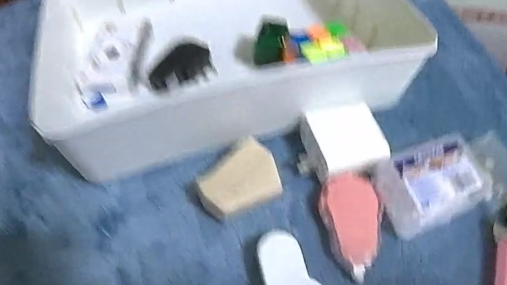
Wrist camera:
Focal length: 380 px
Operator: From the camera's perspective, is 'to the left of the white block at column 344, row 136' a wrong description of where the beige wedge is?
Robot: no
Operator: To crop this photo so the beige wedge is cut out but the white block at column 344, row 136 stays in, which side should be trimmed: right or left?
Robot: left
